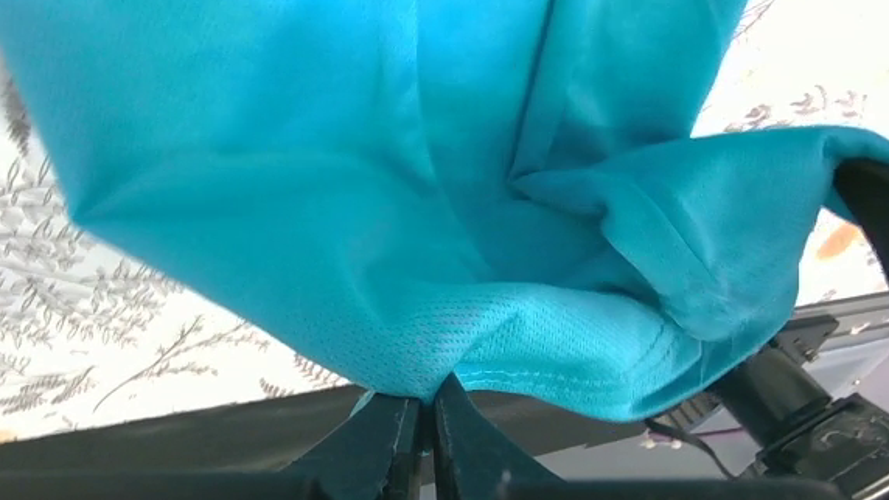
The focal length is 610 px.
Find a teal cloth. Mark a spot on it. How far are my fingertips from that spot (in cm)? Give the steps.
Where the fingertips would meet: pixel (423, 373), depth ≈ 14.9 cm
Teal cloth: pixel (401, 138), depth ≈ 20.2 cm
Ahead = object depth - fingertip depth = 20.2 - 14.9 = 5.3 cm
Right of the fingertips ≈ -0.8 cm
Down from the fingertips ≈ -7.1 cm
Distance = sqrt(ahead^2 + right^2 + down^2) = sqrt(5.3^2 + (-0.8)^2 + (-7.1)^2) = 8.9 cm
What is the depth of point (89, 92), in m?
0.155
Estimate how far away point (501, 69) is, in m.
0.207
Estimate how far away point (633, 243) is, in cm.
17.3
